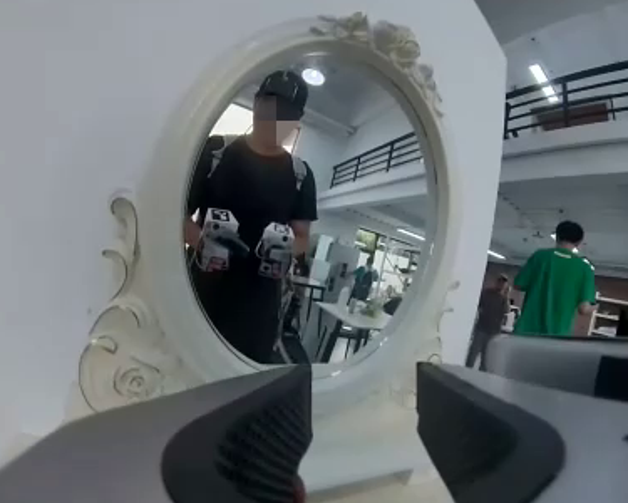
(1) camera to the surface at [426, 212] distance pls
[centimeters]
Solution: Maybe 47.8 centimeters.
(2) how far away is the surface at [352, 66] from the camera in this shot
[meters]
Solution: 0.381 meters, roughly.
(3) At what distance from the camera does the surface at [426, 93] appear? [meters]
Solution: About 0.398 meters from the camera.
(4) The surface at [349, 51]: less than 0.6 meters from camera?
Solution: yes
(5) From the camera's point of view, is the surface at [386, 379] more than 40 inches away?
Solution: no
